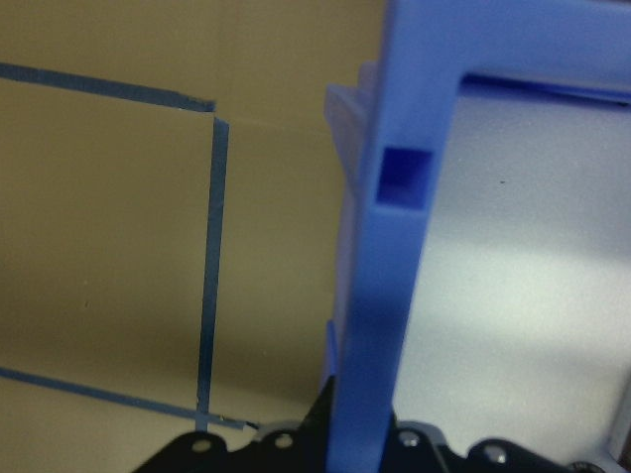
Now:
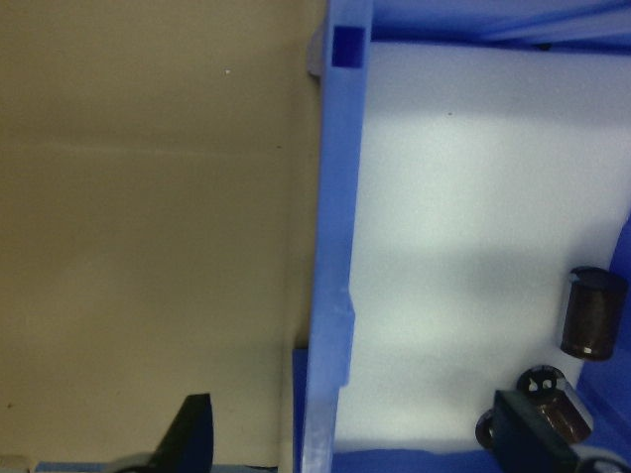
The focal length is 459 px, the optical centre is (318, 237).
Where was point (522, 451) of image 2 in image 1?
on the gripper
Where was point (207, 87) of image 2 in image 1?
out of view
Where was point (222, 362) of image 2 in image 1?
out of view
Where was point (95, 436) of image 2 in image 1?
out of view
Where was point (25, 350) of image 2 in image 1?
out of view
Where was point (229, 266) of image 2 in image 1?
out of view
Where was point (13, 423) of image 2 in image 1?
out of view
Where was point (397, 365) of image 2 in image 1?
out of view
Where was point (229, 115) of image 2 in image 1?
out of view
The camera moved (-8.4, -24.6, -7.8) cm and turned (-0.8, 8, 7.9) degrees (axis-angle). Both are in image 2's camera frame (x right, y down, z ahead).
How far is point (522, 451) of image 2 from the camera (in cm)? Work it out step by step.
In image 1: it moves with the camera, so can't triangulate
Depth ≈ 12.5 cm
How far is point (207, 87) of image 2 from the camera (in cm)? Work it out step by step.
In image 1: out of view, so can't triangulate
Depth ≈ 23.4 cm
